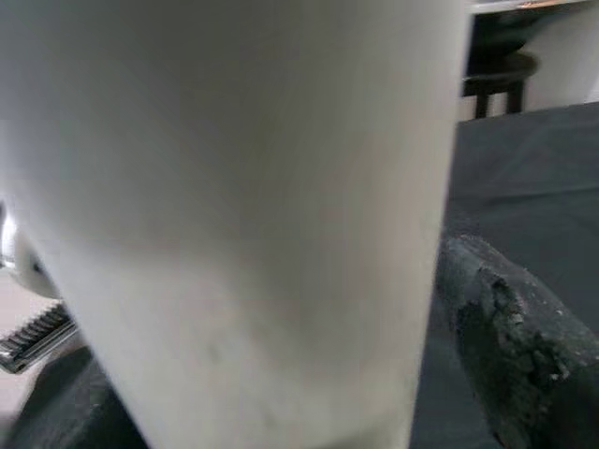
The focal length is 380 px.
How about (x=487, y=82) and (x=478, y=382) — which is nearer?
(x=478, y=382)

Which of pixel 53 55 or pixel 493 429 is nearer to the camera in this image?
pixel 53 55

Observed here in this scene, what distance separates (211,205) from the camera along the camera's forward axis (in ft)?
0.170

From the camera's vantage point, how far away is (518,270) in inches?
2.83

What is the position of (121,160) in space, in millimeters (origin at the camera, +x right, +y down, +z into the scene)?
(-24, -8, 50)

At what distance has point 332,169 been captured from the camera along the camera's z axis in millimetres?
51

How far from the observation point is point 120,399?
6.3cm

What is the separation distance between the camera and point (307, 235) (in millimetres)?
53

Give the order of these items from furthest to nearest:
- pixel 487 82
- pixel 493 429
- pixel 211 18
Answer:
pixel 487 82 → pixel 493 429 → pixel 211 18

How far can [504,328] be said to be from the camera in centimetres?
6.4

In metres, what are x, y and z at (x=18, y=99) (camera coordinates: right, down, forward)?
(-0.036, -0.016, 0.048)

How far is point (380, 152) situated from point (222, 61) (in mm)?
24

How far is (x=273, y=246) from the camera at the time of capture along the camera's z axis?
5.3cm

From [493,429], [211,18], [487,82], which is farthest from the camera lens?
[487,82]

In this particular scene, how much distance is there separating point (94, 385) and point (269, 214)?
0.043 meters

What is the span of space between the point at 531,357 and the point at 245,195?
0.170 ft

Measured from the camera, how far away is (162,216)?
0.173 ft

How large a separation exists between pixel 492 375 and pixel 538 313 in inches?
0.51

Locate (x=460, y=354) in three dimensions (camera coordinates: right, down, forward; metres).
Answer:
(0.030, 0.025, 0.072)

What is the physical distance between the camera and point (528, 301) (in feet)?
0.210

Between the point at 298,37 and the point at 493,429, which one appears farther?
the point at 493,429
